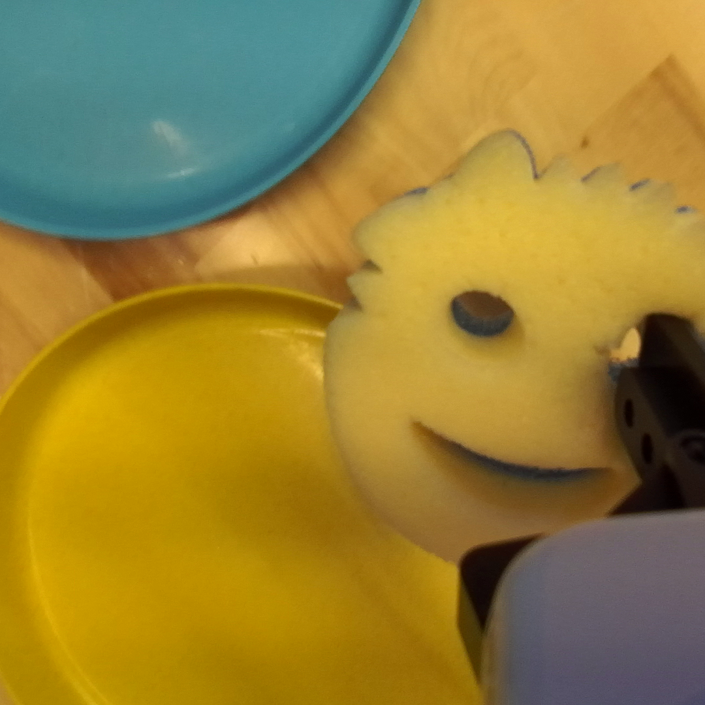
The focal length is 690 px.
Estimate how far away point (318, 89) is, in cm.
24.4
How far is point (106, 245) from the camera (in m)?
0.275
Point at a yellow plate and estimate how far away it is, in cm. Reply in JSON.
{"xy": [195, 576], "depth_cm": 30.5}
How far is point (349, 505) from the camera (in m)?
0.285
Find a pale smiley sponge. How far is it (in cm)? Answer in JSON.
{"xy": [525, 263], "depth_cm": 14.4}
